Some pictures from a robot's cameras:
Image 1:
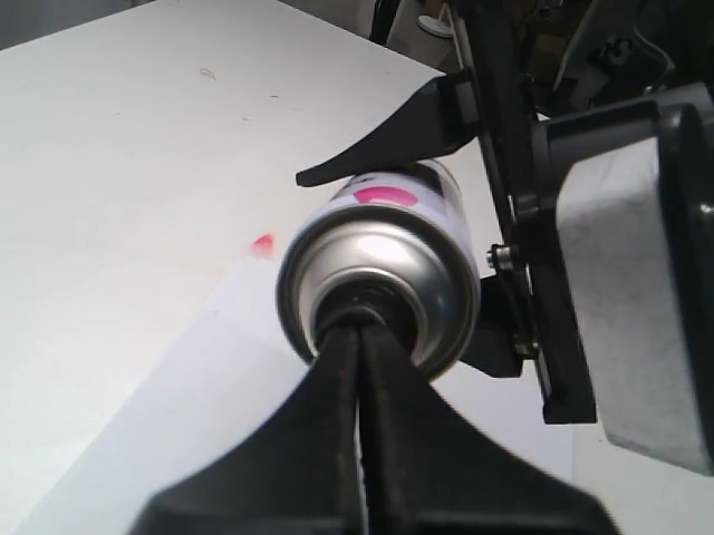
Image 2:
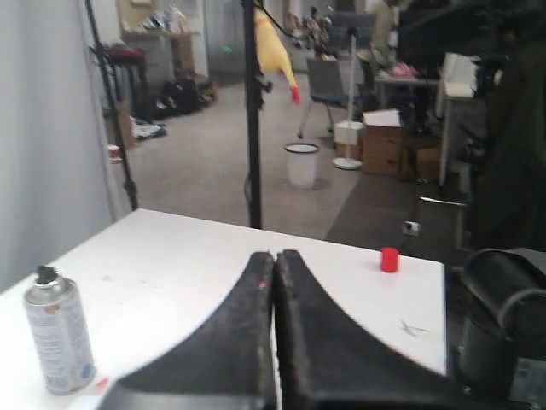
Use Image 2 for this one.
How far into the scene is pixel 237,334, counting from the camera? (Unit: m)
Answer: about 0.073 m
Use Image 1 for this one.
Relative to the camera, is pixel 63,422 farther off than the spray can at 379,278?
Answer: yes
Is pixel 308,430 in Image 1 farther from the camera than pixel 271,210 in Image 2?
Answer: no
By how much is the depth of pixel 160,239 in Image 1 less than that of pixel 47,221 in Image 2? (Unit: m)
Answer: 0.768 m
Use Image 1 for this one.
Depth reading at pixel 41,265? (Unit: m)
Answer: about 0.320 m
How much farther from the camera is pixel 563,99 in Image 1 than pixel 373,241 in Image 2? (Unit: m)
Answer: 0.605 m
